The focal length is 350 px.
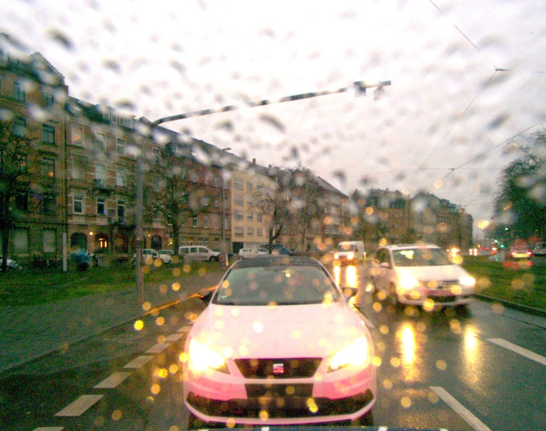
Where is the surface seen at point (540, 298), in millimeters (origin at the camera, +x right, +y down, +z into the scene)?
(7538, 2368, 9778)

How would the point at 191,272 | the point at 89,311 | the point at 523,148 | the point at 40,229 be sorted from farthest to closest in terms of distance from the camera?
the point at 523,148, the point at 40,229, the point at 191,272, the point at 89,311

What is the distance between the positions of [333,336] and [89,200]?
134 feet

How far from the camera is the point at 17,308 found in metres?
9.24

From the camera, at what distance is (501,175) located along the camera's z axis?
50680 millimetres

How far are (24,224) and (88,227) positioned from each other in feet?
20.3

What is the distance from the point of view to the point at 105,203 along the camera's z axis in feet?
131

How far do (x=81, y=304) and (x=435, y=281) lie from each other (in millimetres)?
9799

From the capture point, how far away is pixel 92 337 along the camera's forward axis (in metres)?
6.76

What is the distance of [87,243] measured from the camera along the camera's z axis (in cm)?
3770

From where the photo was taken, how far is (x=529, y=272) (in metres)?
18.9

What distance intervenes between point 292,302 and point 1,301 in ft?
35.0

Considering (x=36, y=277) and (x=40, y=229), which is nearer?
(x=36, y=277)

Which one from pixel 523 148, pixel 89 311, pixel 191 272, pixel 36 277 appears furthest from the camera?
pixel 523 148

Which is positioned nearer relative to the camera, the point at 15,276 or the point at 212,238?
the point at 15,276

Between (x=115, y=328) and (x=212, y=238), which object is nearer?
(x=115, y=328)

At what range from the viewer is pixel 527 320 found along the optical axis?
23.9 ft

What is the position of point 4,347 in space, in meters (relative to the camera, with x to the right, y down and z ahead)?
(-4.67, 2.30, 5.74)

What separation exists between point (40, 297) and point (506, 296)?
49.4 ft

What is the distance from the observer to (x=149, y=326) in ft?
25.3

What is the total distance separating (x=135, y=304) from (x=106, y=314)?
4.32ft

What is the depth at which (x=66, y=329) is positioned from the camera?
23.8 ft

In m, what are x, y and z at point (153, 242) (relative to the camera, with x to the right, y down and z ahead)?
(-15.57, 3.66, 44.88)
